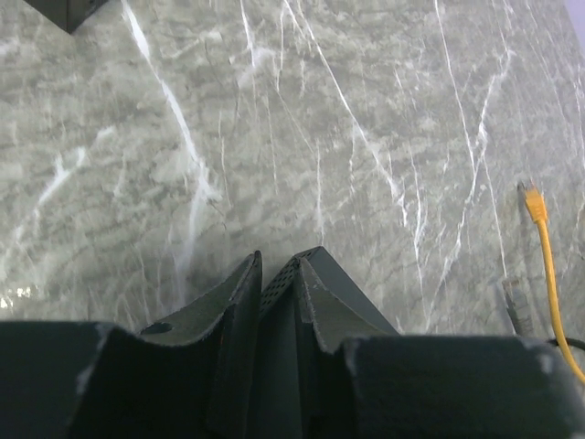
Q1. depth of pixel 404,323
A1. 216mm

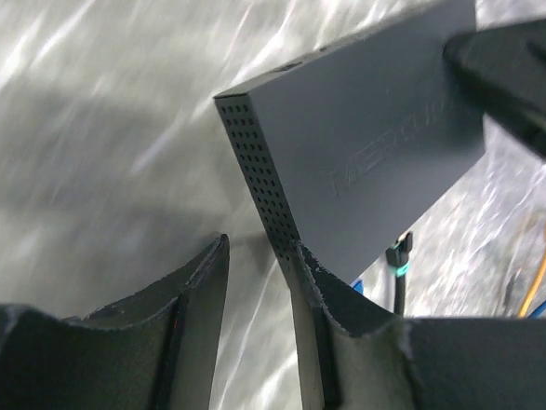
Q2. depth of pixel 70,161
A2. 114mm

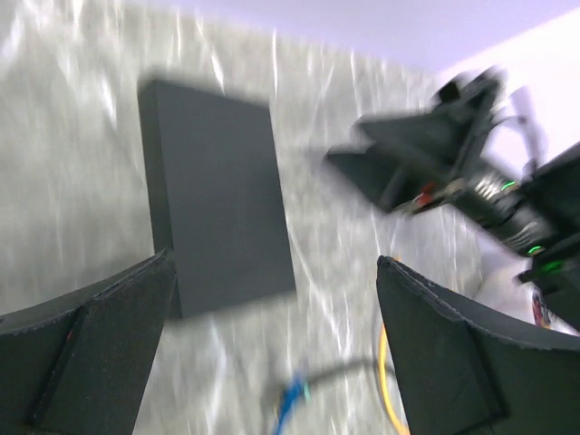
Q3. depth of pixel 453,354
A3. 80mm

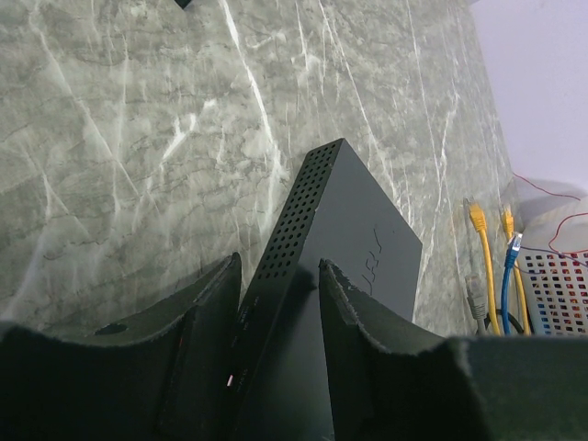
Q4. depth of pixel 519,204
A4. 652mm

